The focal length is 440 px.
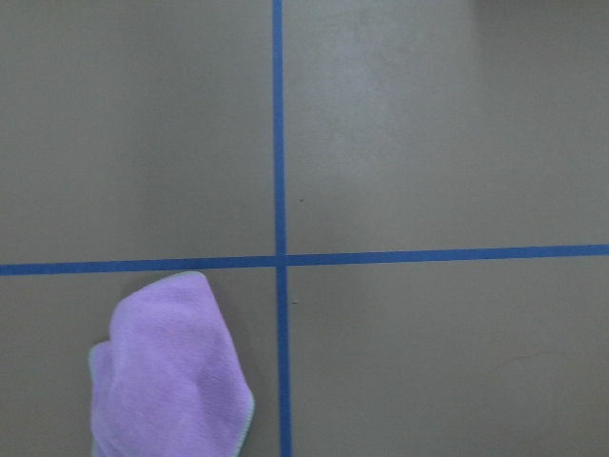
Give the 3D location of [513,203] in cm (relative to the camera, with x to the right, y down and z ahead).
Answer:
(19.6, -2.2, 41.5)

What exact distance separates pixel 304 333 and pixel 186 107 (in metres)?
0.25

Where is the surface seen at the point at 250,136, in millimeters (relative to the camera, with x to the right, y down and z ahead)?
(-54, -89, 431)

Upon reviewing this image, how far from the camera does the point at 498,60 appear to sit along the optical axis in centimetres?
44.6

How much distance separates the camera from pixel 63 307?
39.8 centimetres

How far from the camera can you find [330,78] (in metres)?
0.44

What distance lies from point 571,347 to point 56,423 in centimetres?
45.3

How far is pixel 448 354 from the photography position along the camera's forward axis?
387 mm

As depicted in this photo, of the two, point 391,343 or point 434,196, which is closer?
point 391,343

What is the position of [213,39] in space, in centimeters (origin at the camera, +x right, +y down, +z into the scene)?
(-9.5, -19.3, 45.3)

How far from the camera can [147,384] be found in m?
0.34

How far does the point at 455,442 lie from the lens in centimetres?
37.2

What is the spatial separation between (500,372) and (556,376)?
0.160ft

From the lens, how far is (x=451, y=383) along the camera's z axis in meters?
0.38

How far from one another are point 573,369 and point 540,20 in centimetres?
34.7

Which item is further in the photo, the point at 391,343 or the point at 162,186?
the point at 162,186

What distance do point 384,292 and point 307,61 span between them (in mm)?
243

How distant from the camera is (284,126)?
43.3 centimetres

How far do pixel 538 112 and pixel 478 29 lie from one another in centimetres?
10.7

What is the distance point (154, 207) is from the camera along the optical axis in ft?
1.37

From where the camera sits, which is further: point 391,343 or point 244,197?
point 244,197
